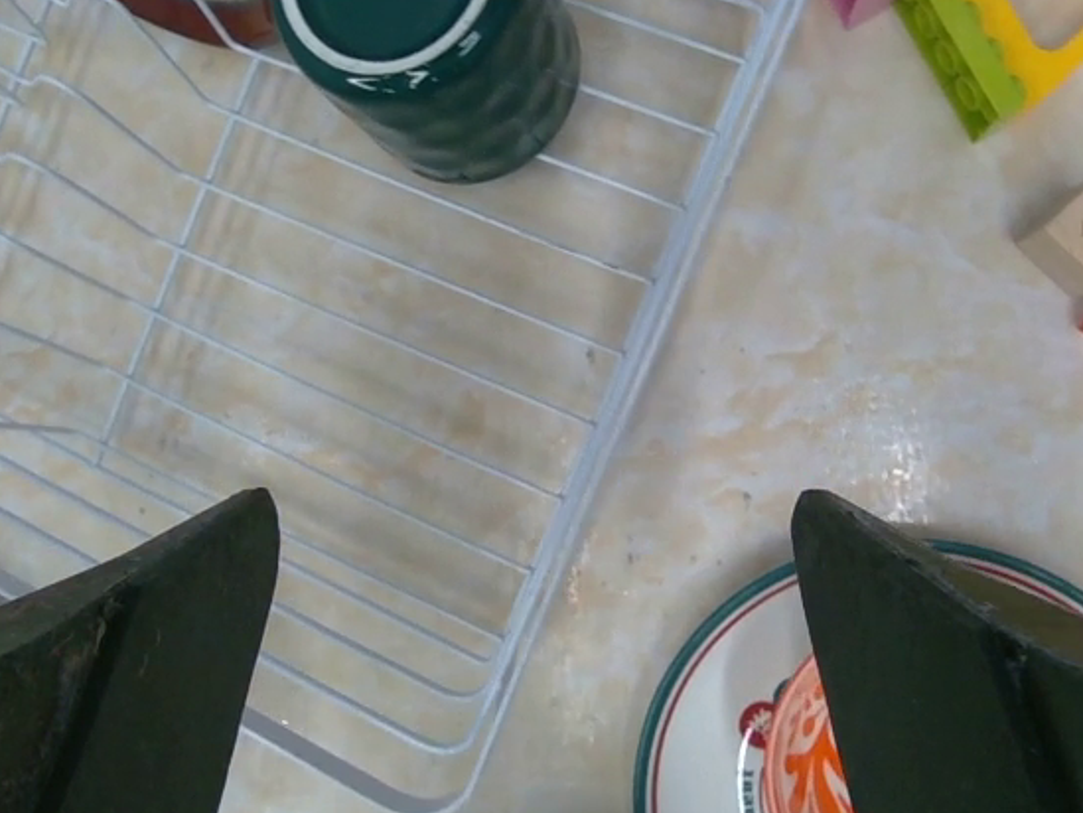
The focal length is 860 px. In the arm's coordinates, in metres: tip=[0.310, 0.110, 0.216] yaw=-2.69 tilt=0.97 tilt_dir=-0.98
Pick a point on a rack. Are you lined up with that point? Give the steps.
Rack: at (131, 302)
Where the gripper would land if it went straight down: (640, 478)
Error right in the picture ≈ -0.232 m
Error up in the picture ≈ 0.078 m
Picture right, in the arm's axes = (cos(yaw), sin(yaw)) = (cos(-2.69), sin(-2.69)) = (-0.900, -0.436)
Picture up, in the arm's axes = (-sin(yaw), cos(yaw)) = (0.436, -0.900)
Move = error right × picture right + error up × picture up = -0.232 × (-0.900, -0.436) + 0.078 × (0.436, -0.900) = (0.243, 0.031) m
New position = tip + move = (0.310, 0.110) + (0.243, 0.031) = (0.553, 0.141) m
Length of the move = √(0.243² + 0.031²) = 0.245 m
Lined up (within 0.02 m)? 0.245 ≥ 0.02, so no
